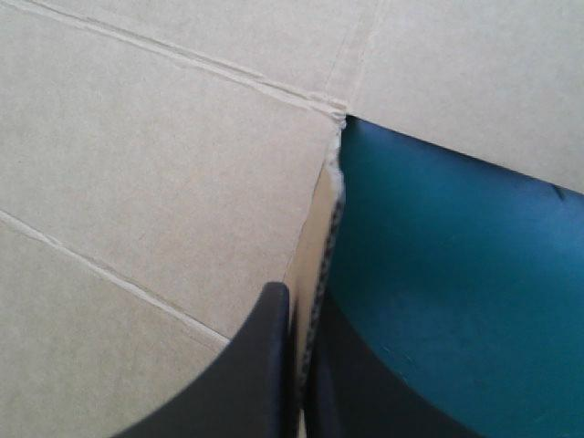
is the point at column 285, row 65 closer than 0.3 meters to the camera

Yes

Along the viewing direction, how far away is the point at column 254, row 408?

0.066 meters

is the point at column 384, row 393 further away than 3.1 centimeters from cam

Yes

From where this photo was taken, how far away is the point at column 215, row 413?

0.064 meters

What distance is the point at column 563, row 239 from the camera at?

0.143 meters

